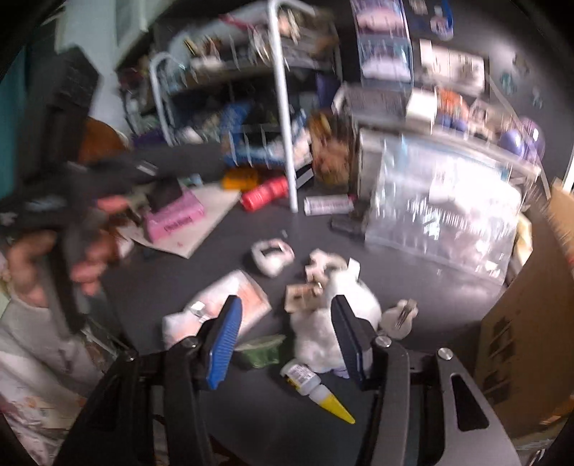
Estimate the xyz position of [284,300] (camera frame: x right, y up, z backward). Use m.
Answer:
(-0.002, -0.067, -0.246)

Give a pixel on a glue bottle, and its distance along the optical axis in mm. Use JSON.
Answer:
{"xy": [316, 391], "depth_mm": 150}

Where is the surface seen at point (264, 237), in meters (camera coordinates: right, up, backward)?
(-0.033, 0.008, -0.336)

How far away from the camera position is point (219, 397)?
0.164 m

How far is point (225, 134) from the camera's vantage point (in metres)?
0.373

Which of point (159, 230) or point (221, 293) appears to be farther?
point (159, 230)

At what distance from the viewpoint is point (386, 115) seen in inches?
10.93

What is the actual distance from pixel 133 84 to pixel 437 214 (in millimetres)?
999

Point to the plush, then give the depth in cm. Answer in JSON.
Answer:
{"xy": [323, 323], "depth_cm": 16.1}

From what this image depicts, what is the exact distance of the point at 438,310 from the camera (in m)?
0.201

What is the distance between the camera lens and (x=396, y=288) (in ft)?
0.776

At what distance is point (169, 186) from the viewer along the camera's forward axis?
0.362 metres

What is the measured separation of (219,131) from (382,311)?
0.411 meters

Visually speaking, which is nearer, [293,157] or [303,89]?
[293,157]

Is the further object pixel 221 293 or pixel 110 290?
pixel 110 290

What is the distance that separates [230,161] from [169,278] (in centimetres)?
24.9

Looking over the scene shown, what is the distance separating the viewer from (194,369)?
62 mm

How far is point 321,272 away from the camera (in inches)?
9.97

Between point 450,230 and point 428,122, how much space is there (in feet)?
0.498
